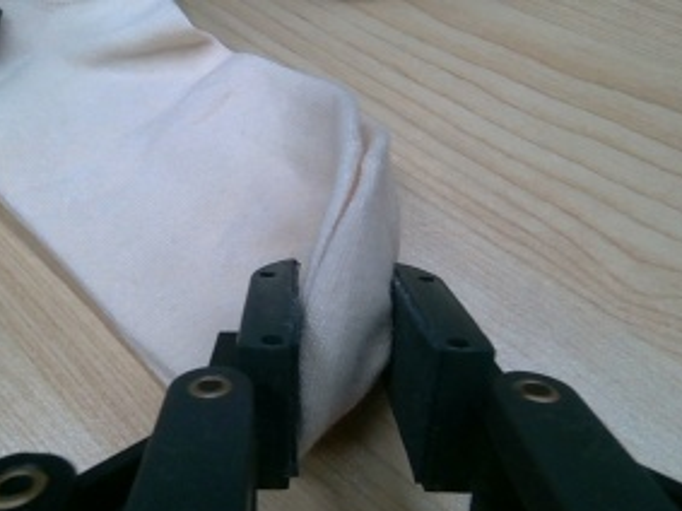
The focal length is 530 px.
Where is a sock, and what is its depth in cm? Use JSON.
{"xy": [184, 162], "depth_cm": 12.8}
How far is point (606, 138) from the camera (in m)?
0.138
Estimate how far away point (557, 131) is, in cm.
14.1
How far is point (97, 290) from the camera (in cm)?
12.4
